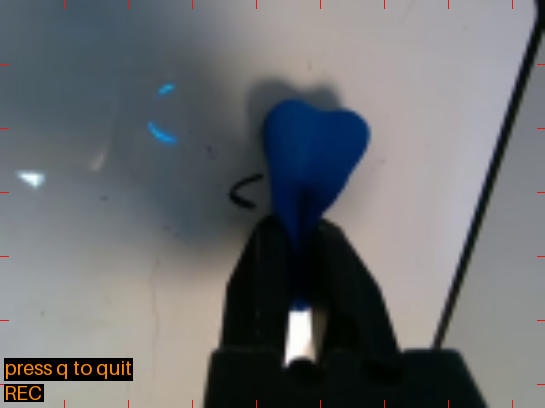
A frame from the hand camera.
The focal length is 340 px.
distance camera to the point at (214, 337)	13.1cm
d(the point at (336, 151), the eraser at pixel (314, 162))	0.8cm
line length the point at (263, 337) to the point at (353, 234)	7.7cm
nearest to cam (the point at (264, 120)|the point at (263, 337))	the point at (263, 337)
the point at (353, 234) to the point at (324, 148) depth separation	3.0cm
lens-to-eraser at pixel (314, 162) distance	10.7cm
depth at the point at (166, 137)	10.4cm
